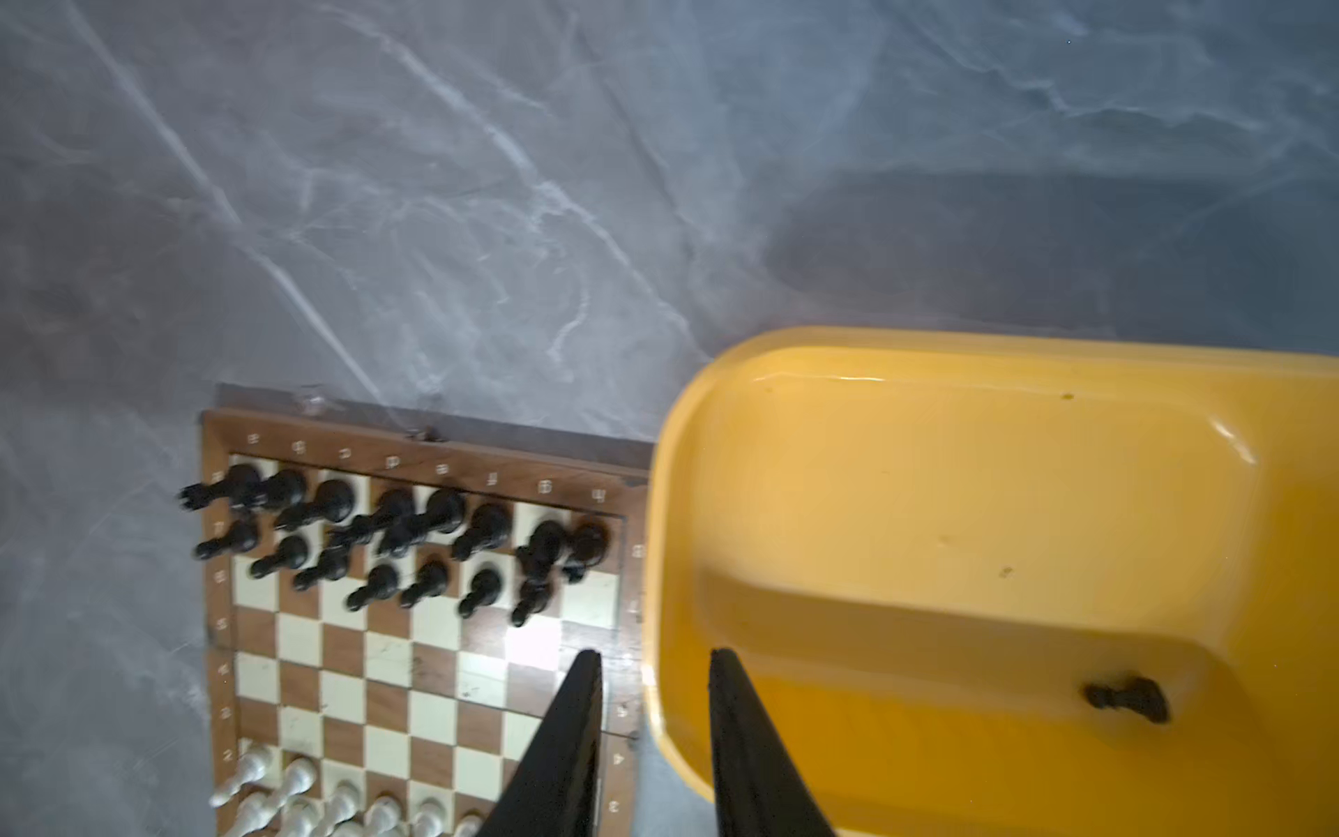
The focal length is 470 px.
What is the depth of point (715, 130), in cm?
20.1
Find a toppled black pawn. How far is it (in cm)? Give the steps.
Position in the image: (490, 521)
Edges: (468, 558), (502, 507)
Size in the image = √((502 − 468)² + (558 − 507)²) = 61 px
Real size ≈ 2.7 cm
Depth = focal length × real size / size in the image = 470 × 2.7 / 61 = 20.8 cm
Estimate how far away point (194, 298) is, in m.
0.247
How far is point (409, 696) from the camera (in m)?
0.241
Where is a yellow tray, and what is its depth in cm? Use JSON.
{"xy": [959, 524], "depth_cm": 20.4}
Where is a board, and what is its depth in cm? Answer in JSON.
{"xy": [411, 695], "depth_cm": 24.1}
